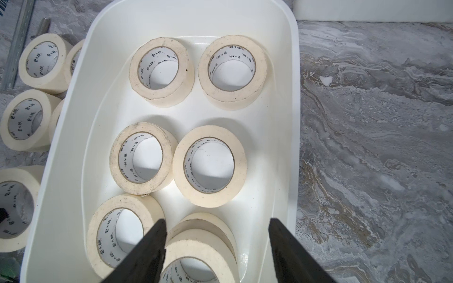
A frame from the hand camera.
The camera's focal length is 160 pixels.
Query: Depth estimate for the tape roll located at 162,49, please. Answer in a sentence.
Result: Seen from the camera, the tape roll located at 162,49 lies at a depth of 308 millimeters.
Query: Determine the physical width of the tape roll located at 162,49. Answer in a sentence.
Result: Width-wise, the tape roll located at 162,49 comes in at 128 millimeters.
